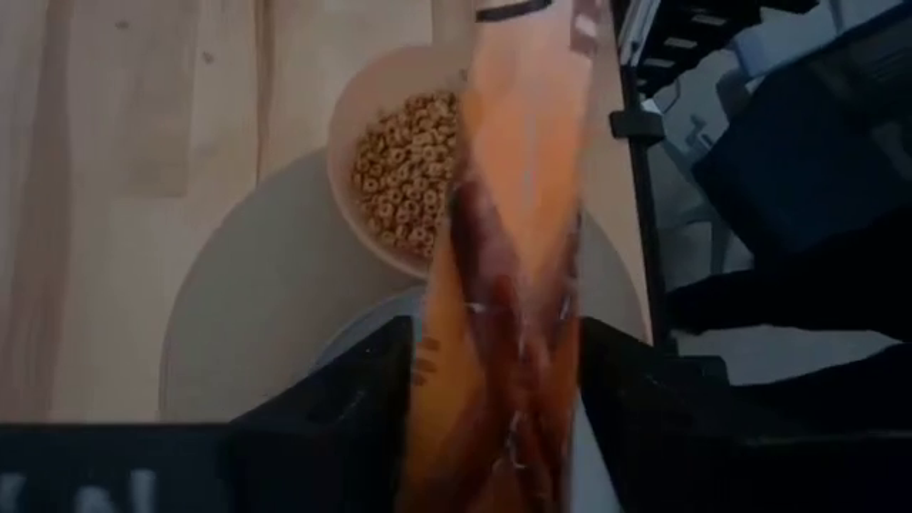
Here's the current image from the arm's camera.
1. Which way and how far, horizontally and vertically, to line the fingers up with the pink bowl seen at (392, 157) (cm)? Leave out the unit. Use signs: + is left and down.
(6.1, -1.0)
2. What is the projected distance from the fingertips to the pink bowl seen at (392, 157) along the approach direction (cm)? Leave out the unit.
25.8
